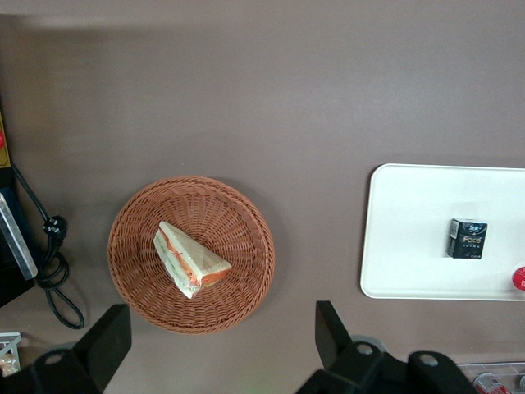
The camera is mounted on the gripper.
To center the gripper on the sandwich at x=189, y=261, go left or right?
Left
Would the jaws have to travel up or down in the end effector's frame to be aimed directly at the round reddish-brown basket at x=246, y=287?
Down
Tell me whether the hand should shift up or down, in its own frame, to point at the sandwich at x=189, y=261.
Down
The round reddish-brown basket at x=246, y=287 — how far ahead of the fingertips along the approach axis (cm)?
41.0 cm
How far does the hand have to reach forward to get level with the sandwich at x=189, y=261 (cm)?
32.9 cm
